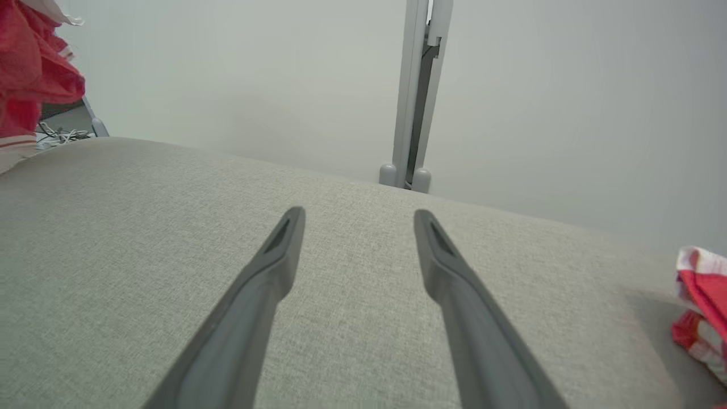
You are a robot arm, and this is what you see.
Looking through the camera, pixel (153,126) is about 81.4 cm away.
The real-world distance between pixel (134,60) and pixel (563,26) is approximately 94.7 cm.
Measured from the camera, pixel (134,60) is 69.4 cm away.
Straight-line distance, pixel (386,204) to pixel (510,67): 35.1 cm.
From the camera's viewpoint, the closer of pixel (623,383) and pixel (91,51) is pixel (623,383).
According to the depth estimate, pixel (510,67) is 45.9 cm from the camera.
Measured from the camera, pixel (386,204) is 31.5 cm away.
